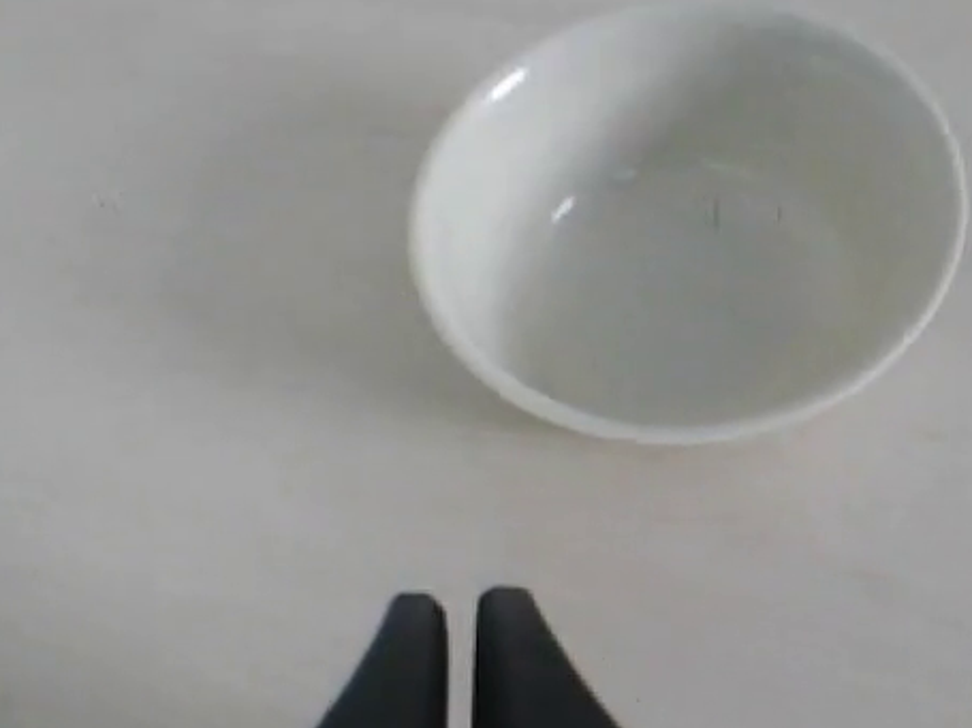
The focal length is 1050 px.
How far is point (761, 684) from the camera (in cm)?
24.4
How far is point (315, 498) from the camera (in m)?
0.290
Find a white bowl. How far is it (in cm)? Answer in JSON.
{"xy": [691, 214], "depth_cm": 31.5}
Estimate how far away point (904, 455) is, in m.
0.265
